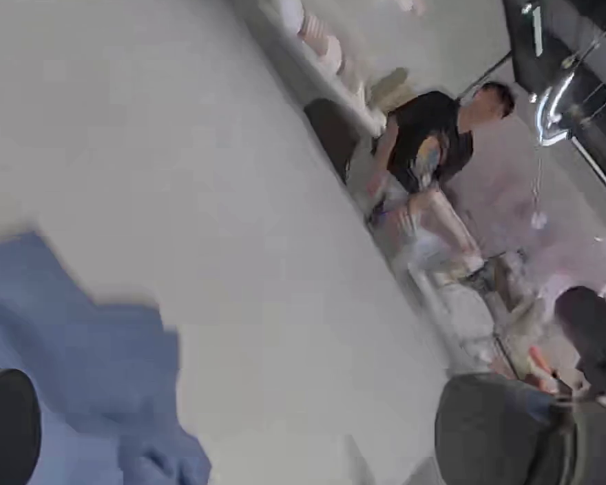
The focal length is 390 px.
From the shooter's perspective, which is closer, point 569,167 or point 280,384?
point 280,384

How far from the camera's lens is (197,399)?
0.755ft

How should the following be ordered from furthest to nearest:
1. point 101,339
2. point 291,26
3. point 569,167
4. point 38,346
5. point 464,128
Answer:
point 569,167, point 291,26, point 464,128, point 101,339, point 38,346

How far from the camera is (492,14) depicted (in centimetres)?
414.0

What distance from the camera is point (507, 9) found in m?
4.229

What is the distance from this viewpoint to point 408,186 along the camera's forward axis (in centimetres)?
176.0

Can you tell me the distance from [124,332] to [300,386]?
17.2 cm

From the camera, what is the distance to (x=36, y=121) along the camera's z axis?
0.225 m

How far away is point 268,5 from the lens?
101.05 inches

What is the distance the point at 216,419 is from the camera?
0.234 metres

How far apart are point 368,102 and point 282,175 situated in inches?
168.39

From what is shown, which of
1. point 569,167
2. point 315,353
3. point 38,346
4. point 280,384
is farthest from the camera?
point 569,167

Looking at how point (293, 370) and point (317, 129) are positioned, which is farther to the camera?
point (317, 129)

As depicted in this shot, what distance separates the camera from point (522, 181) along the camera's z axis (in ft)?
18.575

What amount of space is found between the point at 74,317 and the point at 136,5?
1.719ft

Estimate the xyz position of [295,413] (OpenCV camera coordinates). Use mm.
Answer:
(-3, 139, 301)

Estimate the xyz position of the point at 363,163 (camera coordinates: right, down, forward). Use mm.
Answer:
(275, -343, 1706)

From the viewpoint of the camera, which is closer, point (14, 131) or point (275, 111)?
point (14, 131)

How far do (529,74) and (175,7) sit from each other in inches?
240.83

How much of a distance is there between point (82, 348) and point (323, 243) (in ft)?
1.339

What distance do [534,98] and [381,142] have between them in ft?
17.827

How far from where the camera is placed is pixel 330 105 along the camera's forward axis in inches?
78.56

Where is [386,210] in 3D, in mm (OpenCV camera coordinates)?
(393, -143, 1813)
